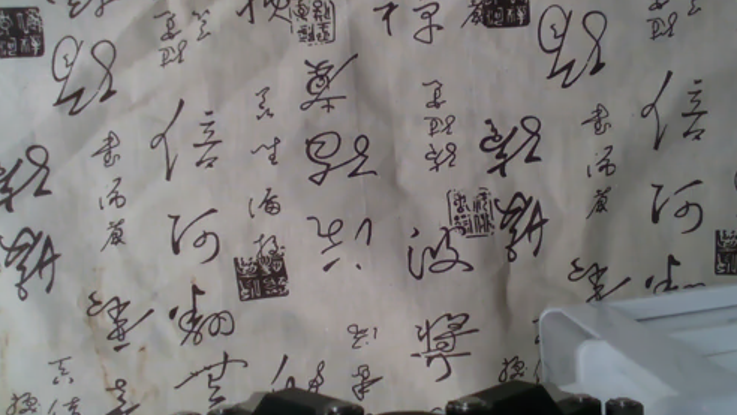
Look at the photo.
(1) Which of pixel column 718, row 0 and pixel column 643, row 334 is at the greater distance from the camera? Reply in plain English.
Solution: Pixel column 718, row 0 is more distant.
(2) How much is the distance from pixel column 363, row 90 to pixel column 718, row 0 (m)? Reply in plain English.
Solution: It comes to 0.229 m.
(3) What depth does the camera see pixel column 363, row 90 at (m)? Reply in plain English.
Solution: Roughly 0.420 m.
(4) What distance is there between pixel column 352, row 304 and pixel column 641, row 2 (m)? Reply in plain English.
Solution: Estimated: 0.260 m.
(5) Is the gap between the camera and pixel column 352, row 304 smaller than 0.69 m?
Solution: Yes.
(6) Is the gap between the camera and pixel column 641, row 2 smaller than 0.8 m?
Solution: Yes.
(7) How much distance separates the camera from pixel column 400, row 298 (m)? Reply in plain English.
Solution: Pixel column 400, row 298 sits about 0.413 m away.
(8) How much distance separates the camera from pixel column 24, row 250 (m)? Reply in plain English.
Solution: Looks like 0.432 m.
